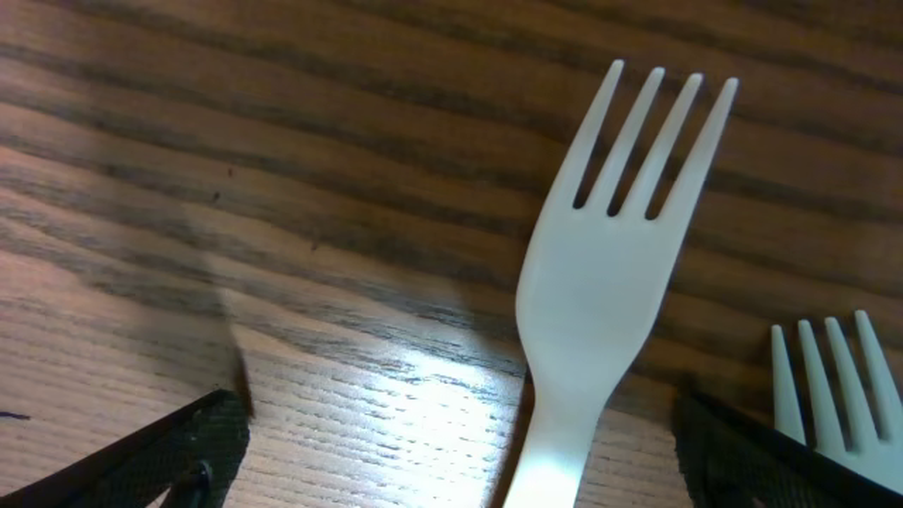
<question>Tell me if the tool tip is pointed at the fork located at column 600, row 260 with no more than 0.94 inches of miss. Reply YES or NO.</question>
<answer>NO</answer>
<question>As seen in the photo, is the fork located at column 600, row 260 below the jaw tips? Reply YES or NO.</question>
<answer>NO</answer>
